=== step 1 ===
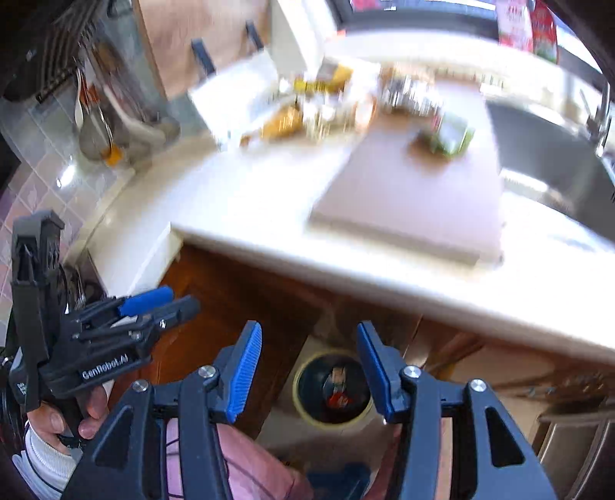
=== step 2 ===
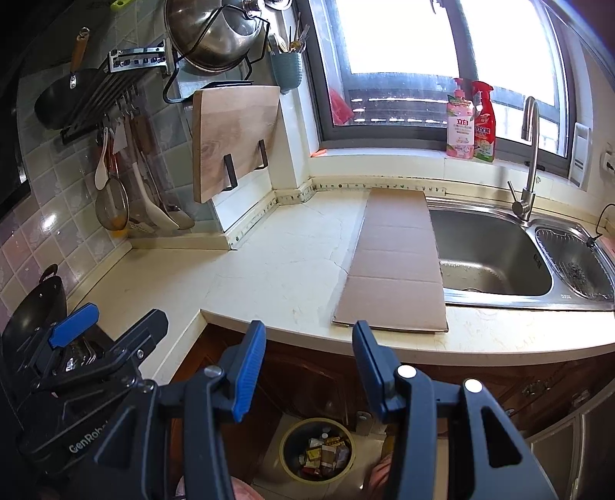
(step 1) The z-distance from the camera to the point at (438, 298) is 140mm.
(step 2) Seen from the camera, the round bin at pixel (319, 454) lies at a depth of 634mm.
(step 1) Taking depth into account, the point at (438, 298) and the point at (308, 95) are 358mm apart.
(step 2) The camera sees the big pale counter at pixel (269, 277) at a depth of 438mm.
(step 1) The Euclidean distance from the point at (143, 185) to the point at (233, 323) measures 435mm.
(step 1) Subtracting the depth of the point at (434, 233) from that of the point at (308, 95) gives 159mm.
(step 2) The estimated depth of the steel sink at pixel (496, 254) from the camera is 555mm.
